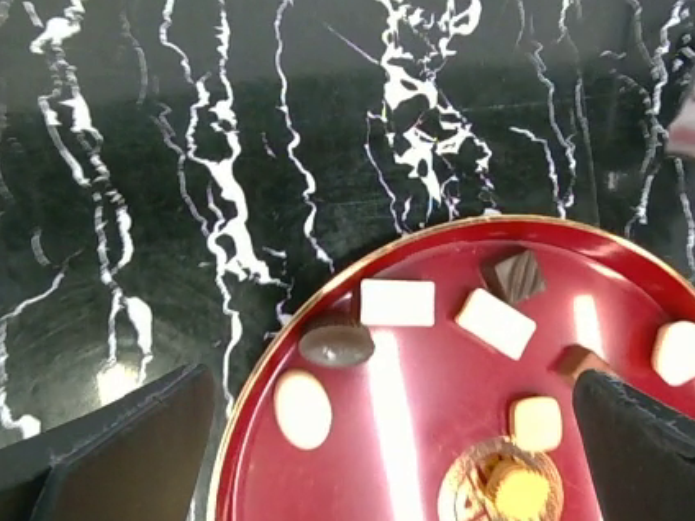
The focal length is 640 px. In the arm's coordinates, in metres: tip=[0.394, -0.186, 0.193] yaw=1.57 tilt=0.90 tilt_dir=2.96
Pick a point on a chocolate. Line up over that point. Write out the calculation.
Chocolate: at (515, 277)
Spot straight below the gripper: (323, 351)
Gap right in the image: about 0.096 m
Gap up in the image: about 0.038 m
Image right, in the arm's axes = (cos(yaw), sin(yaw)) = (cos(1.57), sin(1.57)) = (0.001, 1.000)
Image up, in the arm's axes = (-sin(yaw), cos(yaw)) = (-1.000, 0.001)
Move = gap right * image right + gap up * image up = 0.096 * (0.001, 1.000) + 0.038 * (-1.000, 0.001) = (-0.038, 0.096) m
Goal = tip + move = (0.394, -0.186) + (-0.038, 0.096) = (0.356, -0.090) m
Distance to move = sqrt((-0.038)^2 + 0.096^2) = 0.103 m
Lined up before moving (within 0.02 m)? 0.103 >= 0.02, so no
